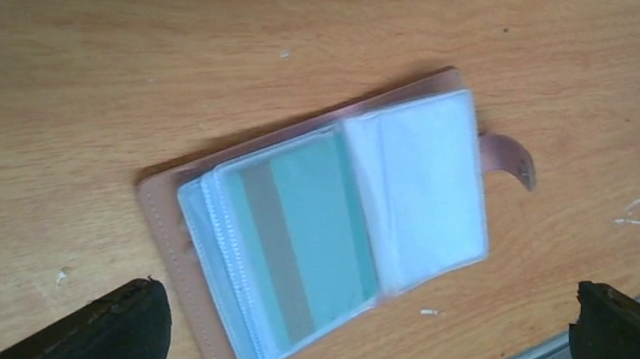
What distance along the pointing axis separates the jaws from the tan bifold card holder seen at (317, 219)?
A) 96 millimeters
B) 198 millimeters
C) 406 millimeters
A

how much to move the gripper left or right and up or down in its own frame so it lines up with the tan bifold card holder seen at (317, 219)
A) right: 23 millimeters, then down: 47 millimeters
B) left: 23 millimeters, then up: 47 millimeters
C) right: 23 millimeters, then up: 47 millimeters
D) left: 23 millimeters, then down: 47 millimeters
D

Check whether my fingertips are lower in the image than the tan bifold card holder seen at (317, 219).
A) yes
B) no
A

